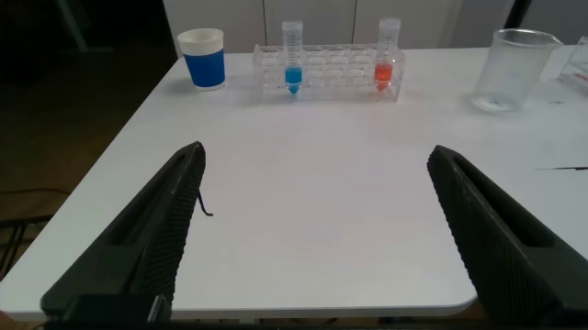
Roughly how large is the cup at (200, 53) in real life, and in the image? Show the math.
Actual size ≈ 10.8 cm
Edges: (199, 28), (202, 90)
Apparent size = sqrt((202 - 199)^2 + (90 - 28)^2) = 62 px
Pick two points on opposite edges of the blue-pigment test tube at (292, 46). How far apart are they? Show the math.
Actual size ≈ 10.9 cm
Edges: (292, 21), (292, 93)
Apparent size = 93 - 21 = 72 px
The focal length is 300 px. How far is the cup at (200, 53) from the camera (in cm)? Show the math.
Distance = focal length * actual size / apparent size = 300 * 10.8 / 62 = 52.3 cm
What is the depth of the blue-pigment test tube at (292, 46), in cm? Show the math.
Distance = focal length * actual size / apparent size = 300 * 10.9 / 72 = 45.4 cm
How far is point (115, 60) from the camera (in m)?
2.67
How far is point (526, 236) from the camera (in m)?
0.08
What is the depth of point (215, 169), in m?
0.38
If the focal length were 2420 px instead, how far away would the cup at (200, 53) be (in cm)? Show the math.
Distance = focal length * actual size / apparent size = 2420 * 10.8 / 62 = 421.5 cm
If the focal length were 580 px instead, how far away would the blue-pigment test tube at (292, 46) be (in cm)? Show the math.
Distance = focal length * actual size / apparent size = 580 * 10.9 / 72 = 87.8 cm
